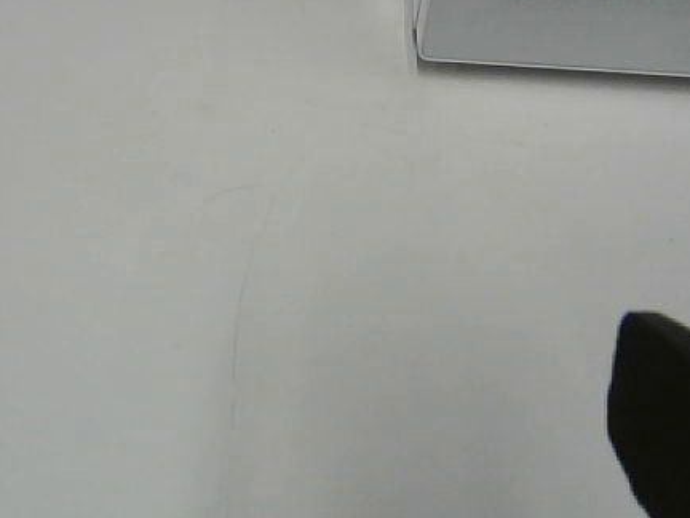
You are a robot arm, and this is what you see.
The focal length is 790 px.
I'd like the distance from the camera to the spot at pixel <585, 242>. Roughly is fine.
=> 47 cm
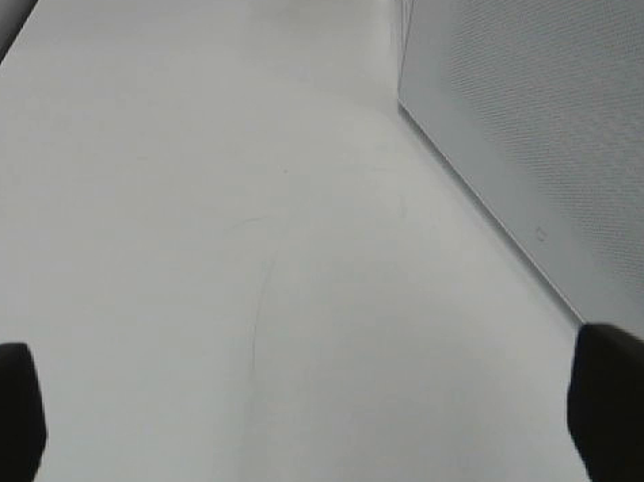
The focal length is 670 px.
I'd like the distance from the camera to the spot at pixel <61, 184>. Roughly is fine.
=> 49 cm
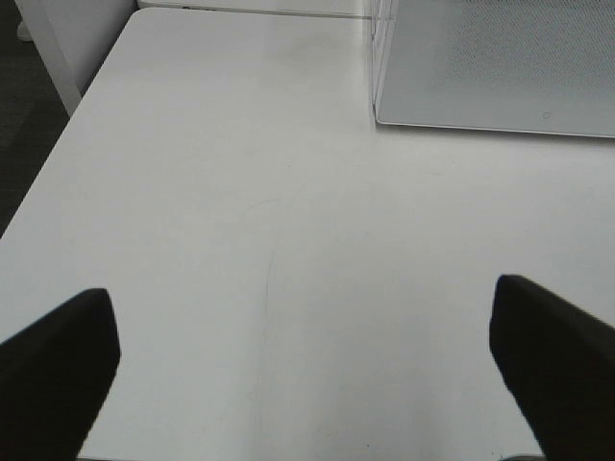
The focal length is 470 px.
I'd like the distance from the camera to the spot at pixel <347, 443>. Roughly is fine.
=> 34 cm
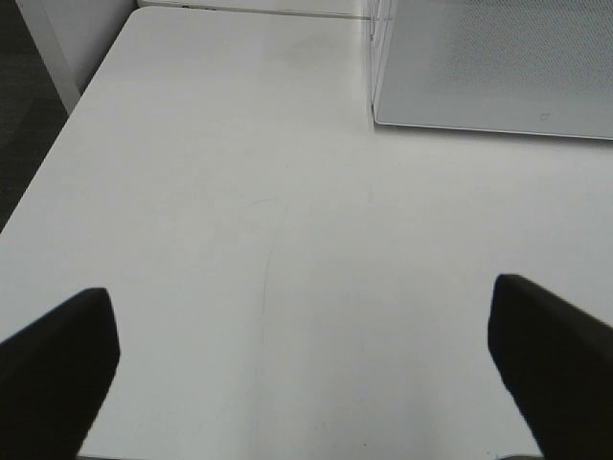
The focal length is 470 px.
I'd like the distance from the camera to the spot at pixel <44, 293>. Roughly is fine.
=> 40 cm
